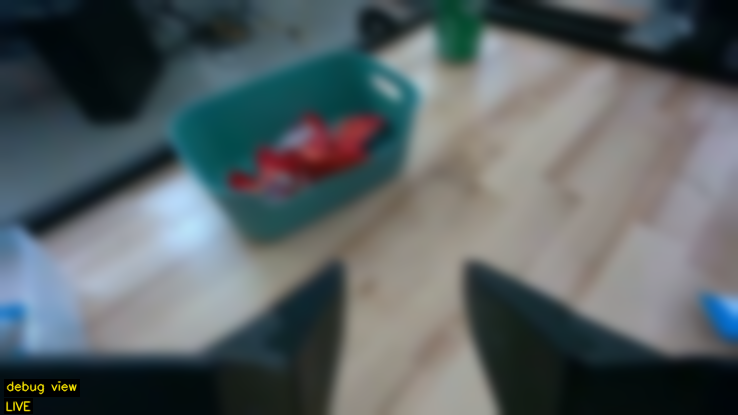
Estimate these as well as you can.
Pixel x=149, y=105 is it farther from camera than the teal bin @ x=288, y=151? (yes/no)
yes
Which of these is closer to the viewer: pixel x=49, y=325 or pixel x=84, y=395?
pixel x=84, y=395
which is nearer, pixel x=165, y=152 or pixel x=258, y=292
pixel x=258, y=292
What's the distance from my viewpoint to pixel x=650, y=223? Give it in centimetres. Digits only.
31.4
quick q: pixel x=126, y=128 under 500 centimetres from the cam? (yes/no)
yes
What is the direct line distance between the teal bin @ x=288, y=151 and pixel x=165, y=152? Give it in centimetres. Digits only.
15.5
